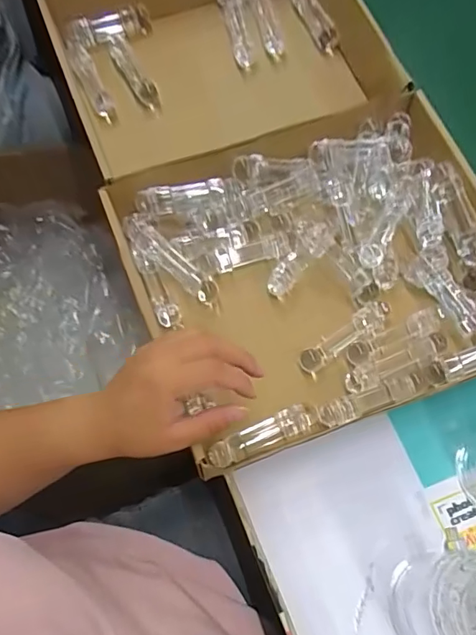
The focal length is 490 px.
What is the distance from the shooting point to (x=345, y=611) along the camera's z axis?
1.115 feet

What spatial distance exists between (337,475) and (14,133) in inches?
26.30

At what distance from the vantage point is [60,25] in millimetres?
655

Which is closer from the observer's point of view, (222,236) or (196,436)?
(196,436)

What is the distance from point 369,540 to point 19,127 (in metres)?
0.74

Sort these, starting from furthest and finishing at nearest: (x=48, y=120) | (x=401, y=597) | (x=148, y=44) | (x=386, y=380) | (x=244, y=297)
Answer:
(x=48, y=120) > (x=148, y=44) > (x=244, y=297) > (x=386, y=380) > (x=401, y=597)

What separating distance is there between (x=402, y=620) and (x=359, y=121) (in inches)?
17.58

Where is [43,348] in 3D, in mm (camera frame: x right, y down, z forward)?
(-274, 56, 728)

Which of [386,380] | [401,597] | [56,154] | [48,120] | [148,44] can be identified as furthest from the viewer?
[48,120]

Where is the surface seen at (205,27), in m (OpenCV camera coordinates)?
(-0.034, -0.312, 0.664)

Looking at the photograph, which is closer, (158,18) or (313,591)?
(313,591)

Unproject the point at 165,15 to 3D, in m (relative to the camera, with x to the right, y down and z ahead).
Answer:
(-0.079, -0.330, 0.681)

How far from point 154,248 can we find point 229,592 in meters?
0.33

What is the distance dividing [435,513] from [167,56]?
0.57m

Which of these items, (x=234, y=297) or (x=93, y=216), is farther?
(x=93, y=216)

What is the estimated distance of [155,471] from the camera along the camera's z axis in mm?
599

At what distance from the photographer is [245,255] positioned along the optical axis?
0.49 metres

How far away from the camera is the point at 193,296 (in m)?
0.48

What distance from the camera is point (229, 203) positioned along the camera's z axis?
494mm

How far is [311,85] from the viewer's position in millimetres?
619

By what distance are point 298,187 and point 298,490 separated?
11.09 inches

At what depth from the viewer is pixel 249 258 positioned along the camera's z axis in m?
0.49

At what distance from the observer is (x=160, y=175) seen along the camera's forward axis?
1.626 feet
